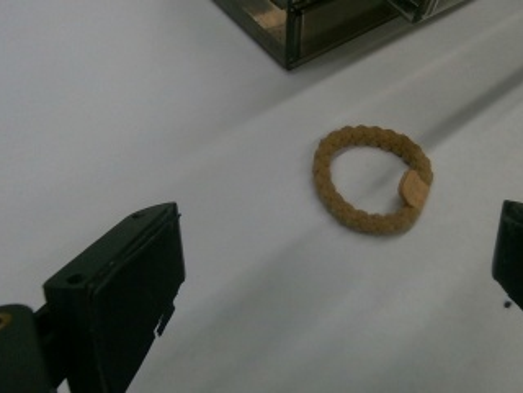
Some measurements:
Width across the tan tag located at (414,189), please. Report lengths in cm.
1.4 centimetres

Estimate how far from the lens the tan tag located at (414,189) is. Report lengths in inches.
6.1 inches

